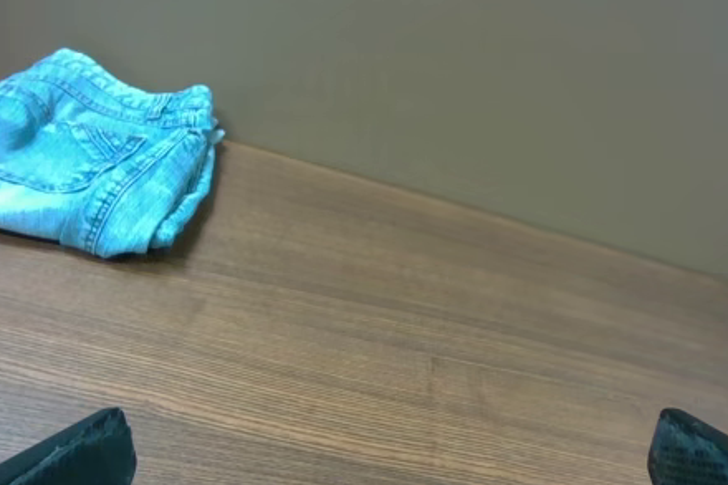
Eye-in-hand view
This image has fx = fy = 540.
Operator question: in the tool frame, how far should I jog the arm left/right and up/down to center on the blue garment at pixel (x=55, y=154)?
10.6 in to the left and 1.9 in down

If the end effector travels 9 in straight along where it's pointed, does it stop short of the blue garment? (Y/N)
Y

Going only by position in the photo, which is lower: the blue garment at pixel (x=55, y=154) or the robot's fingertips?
the robot's fingertips

